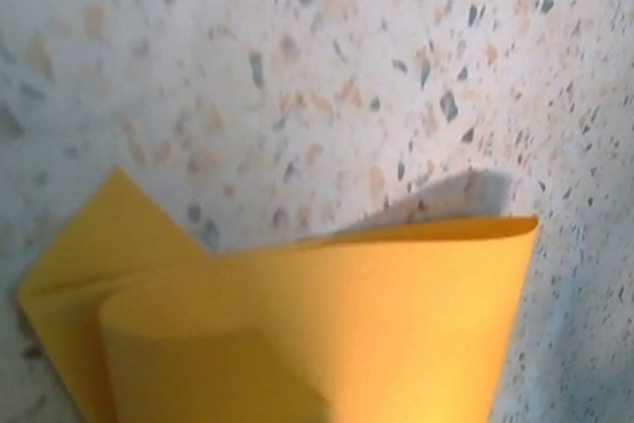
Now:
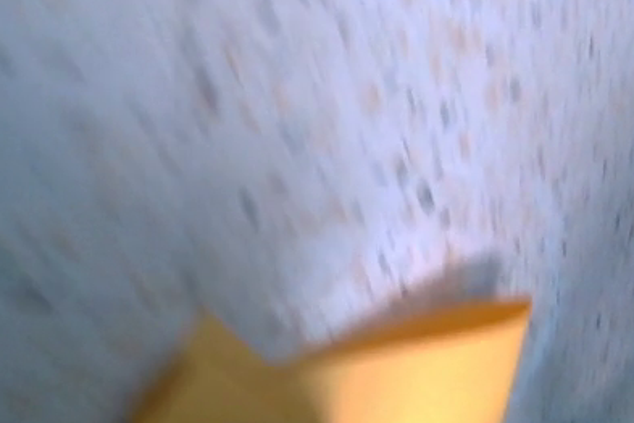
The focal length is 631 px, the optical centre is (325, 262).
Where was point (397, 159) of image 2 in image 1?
[420, 50]
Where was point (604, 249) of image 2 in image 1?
[630, 212]
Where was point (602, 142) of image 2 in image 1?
[633, 90]
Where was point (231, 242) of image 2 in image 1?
[236, 105]
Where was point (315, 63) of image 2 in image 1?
out of view
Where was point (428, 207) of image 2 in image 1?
[450, 116]
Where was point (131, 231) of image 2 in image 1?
[123, 63]
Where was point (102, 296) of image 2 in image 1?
[87, 134]
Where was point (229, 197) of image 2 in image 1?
[236, 50]
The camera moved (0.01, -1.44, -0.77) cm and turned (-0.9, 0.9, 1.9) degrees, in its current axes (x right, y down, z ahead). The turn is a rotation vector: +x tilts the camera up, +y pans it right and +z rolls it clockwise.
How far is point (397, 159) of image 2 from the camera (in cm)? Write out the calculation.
In image 1: (420, 50)
Lens distortion: small
Corrected for the turn = (420, 50) rotated by (0.9, -0.9, -1.9) degrees = (403, 36)
Parallax in y = 36 − 159 = -123 px
Pixels from centre = 36 − 262 = -226 px
Depth = (focal length × move down − pixels from centre × move ahead) ÷ parallax = (631 × (-1.44) − (-226) × (-0.77)) ÷ (-123) = (-908.64 − 174.02) ÷ (-123) = -1082.66 ÷ (-123) = 8.8 cm
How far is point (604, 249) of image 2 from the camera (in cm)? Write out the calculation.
In image 1: (630, 212)
Lens distortion: small
Corrected for the turn = (630, 212) rotated by (0.9, -0.9, -1.9) degrees = (616, 193)
Parallax in y = 193 − 249 = -56 px
Pixels from centre = 193 − 262 = -69 px
Depth = (focal length × move down − pixels from centre × move ahead) ÷ parallax = (631 × (-1.44) − (-69) × (-0.77)) ÷ (-56) = (-908.64 − 53.13) ÷ (-56) = -961.77 ÷ (-56) = 17.2 cm
